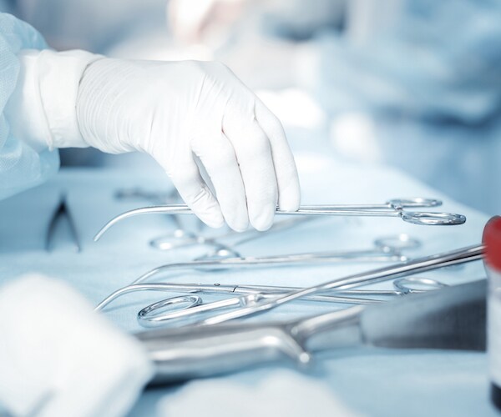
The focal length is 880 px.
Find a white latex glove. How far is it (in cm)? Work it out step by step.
Location: (162, 128)
Endpoints: (19, 72), (297, 178)
Span in the image = √((297 − 19)² + (178 − 72)²) = 298 px
True span ≈ 18.7 cm
Depth = focal length × true span ÷ span in the image = 880 × 18.7 ÷ 298 = 55.2 cm
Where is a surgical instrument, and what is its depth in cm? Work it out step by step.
Location: (330, 210)
Endpoints: (99, 230), (463, 215)
Span in the image = √((463 − 99)² + (230 − 215)²) = 364 px
True span ≈ 22.3 cm
Depth = focal length × true span ÷ span in the image = 880 × 22.3 ÷ 364 = 53.9 cm
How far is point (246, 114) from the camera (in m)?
0.54
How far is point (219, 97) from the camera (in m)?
0.54
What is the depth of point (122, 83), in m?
0.56
